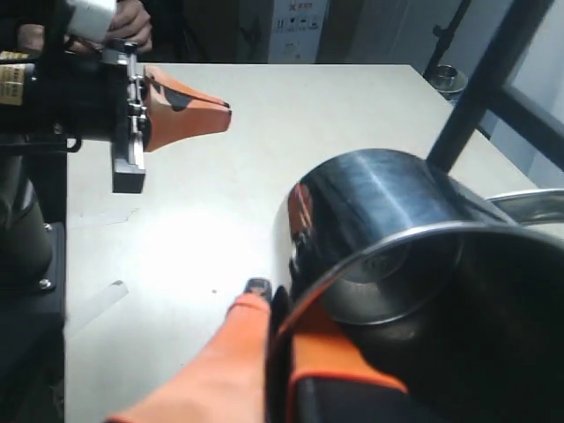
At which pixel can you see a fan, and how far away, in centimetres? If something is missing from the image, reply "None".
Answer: None
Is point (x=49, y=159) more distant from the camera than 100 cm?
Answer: nope
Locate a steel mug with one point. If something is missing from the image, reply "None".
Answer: (x=378, y=220)
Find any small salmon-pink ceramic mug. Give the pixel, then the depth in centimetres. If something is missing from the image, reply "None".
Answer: None
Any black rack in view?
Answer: yep
